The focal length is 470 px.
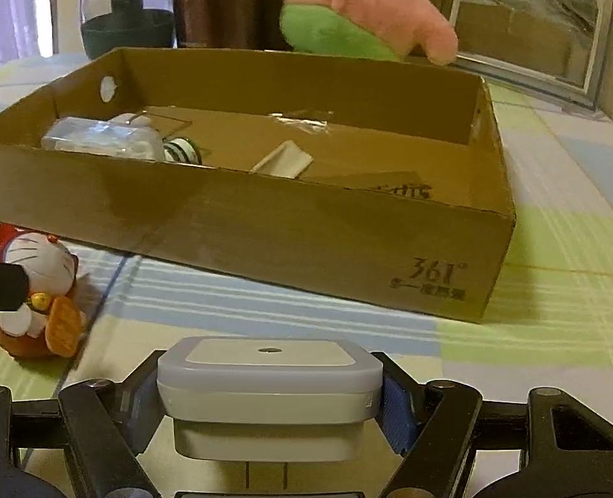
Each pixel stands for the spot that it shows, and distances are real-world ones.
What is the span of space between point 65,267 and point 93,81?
241 mm

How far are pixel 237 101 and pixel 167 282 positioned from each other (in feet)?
0.74

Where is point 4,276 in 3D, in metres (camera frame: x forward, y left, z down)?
(0.155, 0.113, 0.011)

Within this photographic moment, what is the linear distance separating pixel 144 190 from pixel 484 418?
196mm

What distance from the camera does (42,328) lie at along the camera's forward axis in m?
0.19

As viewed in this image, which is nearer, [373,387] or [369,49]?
[373,387]

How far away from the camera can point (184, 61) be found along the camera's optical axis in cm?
40.4

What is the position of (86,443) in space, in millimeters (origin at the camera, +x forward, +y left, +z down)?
(68, 35, 32)

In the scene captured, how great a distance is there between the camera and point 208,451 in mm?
110

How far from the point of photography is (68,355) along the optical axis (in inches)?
7.77

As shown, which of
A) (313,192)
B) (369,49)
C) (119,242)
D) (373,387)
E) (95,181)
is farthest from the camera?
(369,49)

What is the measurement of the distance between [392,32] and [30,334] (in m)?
0.44

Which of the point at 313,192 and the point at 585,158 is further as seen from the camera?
the point at 585,158

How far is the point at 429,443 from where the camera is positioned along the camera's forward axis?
0.241 feet

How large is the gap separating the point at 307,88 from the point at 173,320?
0.816 feet

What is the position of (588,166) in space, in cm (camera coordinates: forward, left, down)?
(37.8, -25.8, -7.4)

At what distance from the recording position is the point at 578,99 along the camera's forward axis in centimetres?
47.7

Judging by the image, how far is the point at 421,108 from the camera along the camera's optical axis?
0.38 metres

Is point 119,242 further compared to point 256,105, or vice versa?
point 256,105

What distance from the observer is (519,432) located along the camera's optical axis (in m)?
0.08

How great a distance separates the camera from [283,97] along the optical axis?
0.40 m

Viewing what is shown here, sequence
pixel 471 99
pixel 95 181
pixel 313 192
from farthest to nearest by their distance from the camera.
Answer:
pixel 471 99 > pixel 95 181 > pixel 313 192

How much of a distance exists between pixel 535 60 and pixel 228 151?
1.277ft
